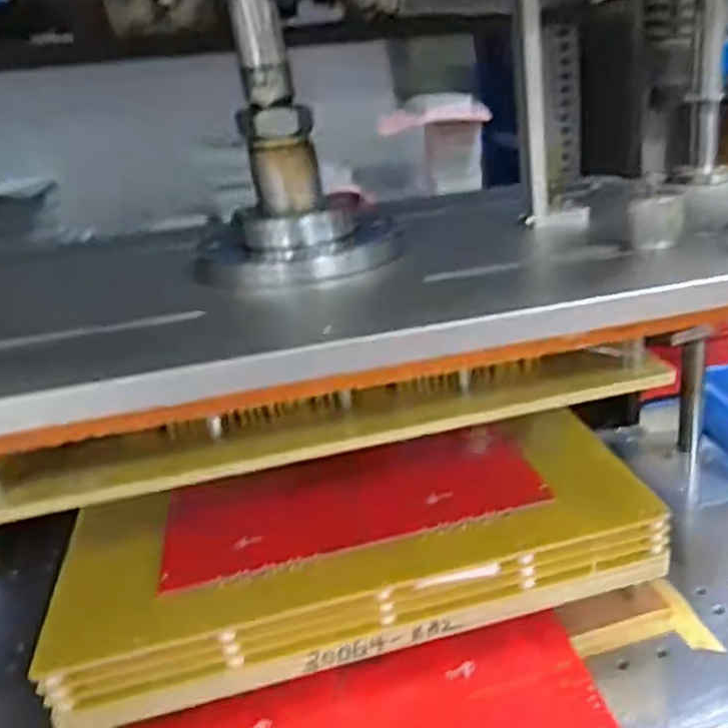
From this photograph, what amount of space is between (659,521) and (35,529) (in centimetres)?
55.2

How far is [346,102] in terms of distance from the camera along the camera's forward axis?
2028 mm

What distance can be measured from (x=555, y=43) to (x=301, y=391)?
0.545m

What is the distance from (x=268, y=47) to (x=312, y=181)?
0.248 ft

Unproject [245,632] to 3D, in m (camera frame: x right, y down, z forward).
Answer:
(-0.069, 0.164, 0.466)

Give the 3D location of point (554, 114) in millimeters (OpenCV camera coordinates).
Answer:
(193, -241, 787)

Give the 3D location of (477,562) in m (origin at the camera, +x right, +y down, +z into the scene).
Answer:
(0.073, 0.129, 0.477)

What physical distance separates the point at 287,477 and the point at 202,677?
151mm

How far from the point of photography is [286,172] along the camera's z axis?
51.7 centimetres

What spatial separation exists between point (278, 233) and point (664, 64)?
1.537ft

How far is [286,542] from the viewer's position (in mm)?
530

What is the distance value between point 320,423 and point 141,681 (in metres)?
0.182

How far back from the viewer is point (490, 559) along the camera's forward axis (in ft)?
1.561

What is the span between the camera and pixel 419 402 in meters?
0.469

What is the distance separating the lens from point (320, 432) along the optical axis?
46.3cm

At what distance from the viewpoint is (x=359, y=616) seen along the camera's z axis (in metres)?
0.473

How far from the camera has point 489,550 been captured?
19.02 inches

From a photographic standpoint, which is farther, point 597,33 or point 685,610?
point 597,33

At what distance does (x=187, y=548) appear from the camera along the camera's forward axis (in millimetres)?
525
